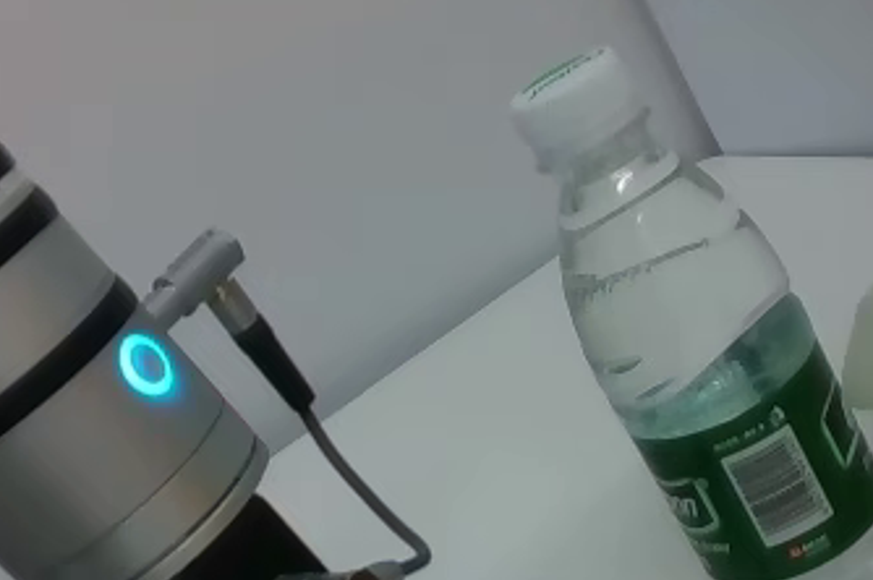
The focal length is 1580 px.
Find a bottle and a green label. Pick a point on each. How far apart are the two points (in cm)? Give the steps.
Bottle: at (696, 335), depth ≈ 41.3 cm
Green label: at (772, 492), depth ≈ 42.9 cm
Offset in the image plane ≈ 4.7 cm
Depth offset = 42.9 − 41.3 = 1.6 cm
Total distance = √(offset in the image plane² + depth offset²) = √(4.7² + 1.6²) = 5.0 cm
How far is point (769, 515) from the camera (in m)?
0.43
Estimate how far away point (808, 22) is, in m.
0.76
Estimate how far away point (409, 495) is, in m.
0.71
